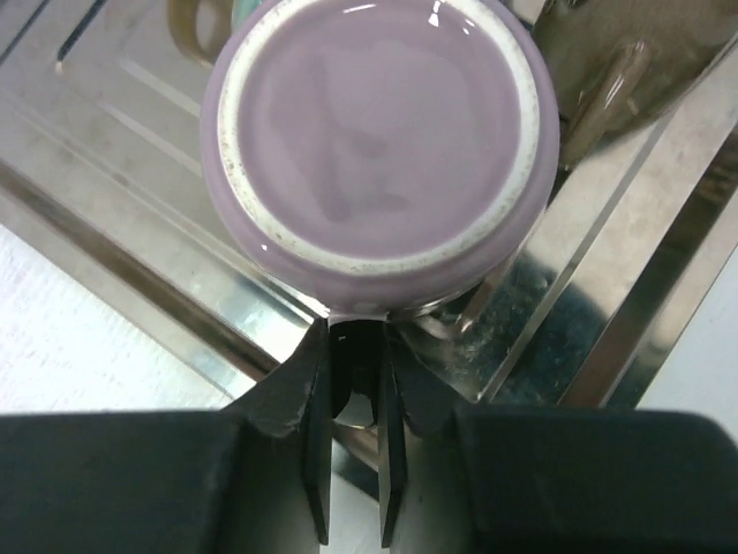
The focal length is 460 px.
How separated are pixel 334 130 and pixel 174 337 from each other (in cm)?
11.9

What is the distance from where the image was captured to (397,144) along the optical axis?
4.25 inches

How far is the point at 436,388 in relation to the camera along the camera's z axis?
0.292ft

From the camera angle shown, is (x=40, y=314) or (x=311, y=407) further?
(x=40, y=314)

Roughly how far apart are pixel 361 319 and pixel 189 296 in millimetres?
96

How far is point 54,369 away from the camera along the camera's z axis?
0.624 ft

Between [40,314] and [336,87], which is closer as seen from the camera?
[336,87]

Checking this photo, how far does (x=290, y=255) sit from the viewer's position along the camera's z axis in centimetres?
10.4

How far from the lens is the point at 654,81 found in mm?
145

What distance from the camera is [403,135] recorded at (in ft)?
0.35

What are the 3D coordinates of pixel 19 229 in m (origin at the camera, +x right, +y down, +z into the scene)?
(-0.153, -0.020, 0.198)

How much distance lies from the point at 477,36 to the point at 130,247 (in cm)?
15.9

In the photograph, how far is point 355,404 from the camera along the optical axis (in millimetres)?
128

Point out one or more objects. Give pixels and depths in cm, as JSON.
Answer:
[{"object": "purple mug", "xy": [375, 139], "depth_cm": 10.8}, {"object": "metal tray", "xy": [104, 208], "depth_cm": 19.6}]

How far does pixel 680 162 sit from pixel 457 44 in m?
0.12

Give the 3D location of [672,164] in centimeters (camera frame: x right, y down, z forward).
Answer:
(12.1, -4.4, 17.8)

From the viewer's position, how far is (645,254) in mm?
174

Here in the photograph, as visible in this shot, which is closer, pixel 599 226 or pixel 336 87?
pixel 336 87
